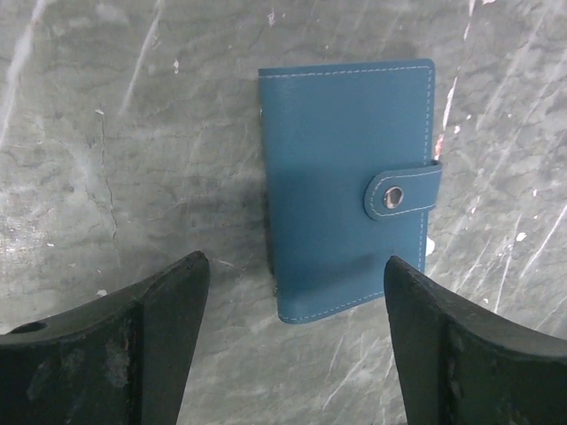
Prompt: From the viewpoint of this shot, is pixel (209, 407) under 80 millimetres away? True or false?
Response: False.

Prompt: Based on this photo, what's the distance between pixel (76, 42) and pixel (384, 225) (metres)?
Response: Approximately 0.129 metres.

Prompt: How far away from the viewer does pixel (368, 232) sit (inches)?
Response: Approximately 6.3 inches.

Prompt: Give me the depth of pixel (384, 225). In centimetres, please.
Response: Approximately 16.3 centimetres.

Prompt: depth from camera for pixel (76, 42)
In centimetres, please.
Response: Approximately 12.3 centimetres.

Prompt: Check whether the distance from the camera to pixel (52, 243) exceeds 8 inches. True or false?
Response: False.

